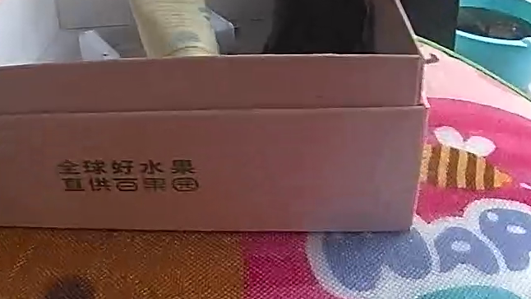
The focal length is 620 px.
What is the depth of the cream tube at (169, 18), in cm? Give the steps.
Physical size: about 3.6 cm
Endpoints: (138, 28), (203, 9)
Apparent size = sqrt((203 - 138)^2 + (28 - 9)^2) = 68 px
Depth = focal length * physical size / apparent size = 620 * 3.6 / 68 = 32.8 cm
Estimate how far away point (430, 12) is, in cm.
104.6
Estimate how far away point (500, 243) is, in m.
0.203
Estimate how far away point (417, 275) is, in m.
0.195
